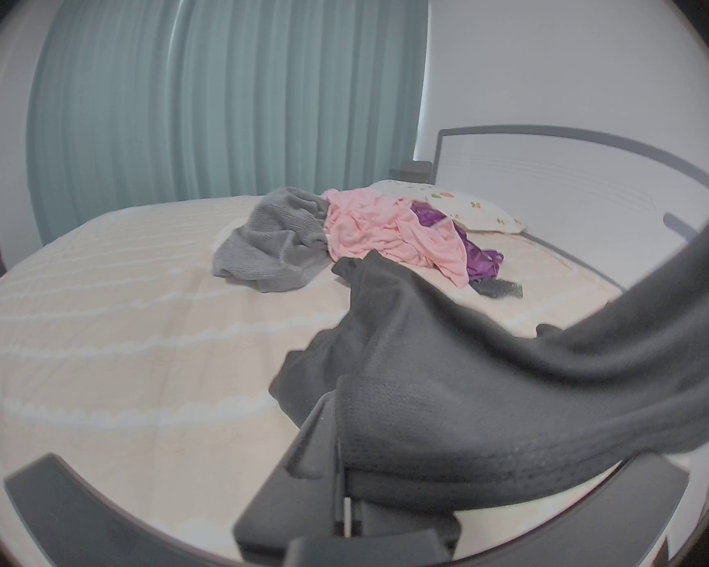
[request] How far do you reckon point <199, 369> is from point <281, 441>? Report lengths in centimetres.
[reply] 8.9
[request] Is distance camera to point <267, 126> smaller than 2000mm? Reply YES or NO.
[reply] YES
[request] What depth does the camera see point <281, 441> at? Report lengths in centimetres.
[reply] 10.5
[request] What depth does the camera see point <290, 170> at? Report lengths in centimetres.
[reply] 126.5
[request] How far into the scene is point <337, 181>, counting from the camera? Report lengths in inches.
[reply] 55.3
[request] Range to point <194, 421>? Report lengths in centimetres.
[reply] 10.1
